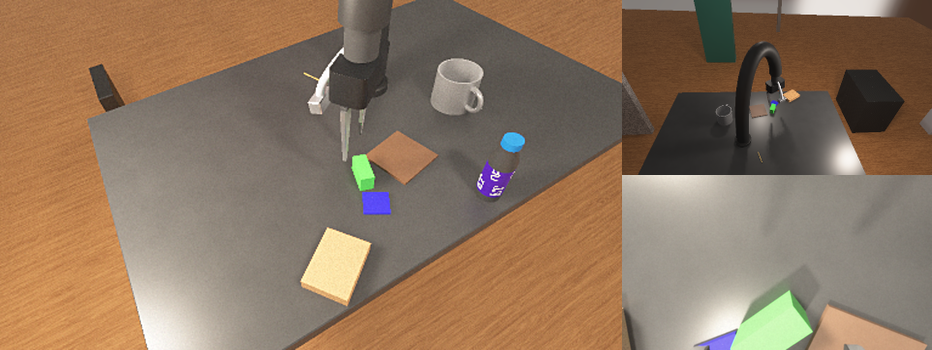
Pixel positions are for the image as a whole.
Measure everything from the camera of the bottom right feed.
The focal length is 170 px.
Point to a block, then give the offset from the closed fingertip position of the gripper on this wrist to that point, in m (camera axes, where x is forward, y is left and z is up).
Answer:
(774, 326), offset (0.042, 0.002, -0.005)

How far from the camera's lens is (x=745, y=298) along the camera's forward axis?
0.501ft

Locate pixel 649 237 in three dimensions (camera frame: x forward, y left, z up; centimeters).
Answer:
(14.3, 11.0, 2.2)

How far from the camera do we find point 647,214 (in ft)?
0.459

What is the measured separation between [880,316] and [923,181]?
0.395ft

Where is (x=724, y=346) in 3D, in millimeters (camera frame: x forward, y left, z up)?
(156, 49, -79)

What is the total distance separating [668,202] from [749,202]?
2.66 inches

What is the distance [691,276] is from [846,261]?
5.51 inches

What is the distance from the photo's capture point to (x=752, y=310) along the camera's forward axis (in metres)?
0.155

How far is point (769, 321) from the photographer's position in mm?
122

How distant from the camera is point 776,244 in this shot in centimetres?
14.4

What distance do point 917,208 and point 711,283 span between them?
0.189m

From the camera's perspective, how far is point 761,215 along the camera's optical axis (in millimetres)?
140

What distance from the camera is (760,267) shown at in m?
0.148

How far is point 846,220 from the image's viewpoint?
0.140 m
